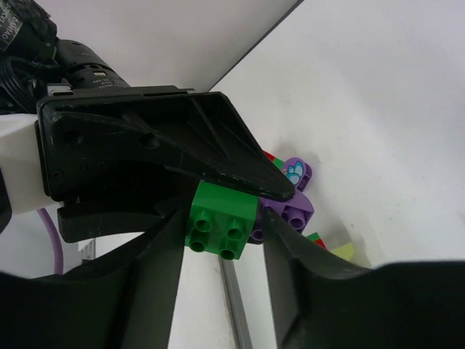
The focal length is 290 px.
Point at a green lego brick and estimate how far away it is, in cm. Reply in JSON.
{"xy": [223, 212], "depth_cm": 13.9}
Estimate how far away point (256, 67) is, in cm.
62.1
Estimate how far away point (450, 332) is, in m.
0.03
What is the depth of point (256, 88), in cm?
60.3
